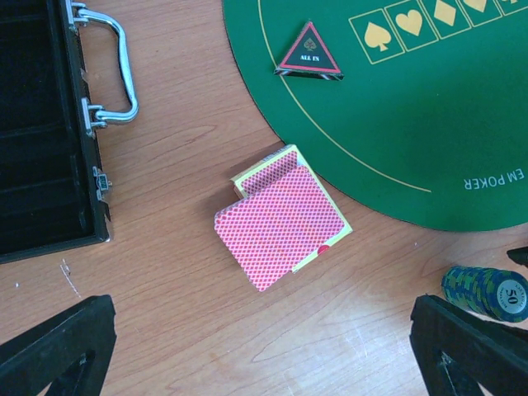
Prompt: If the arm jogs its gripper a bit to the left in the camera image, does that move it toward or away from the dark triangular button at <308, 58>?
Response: Away from.

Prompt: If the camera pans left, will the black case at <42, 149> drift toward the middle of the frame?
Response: Yes.

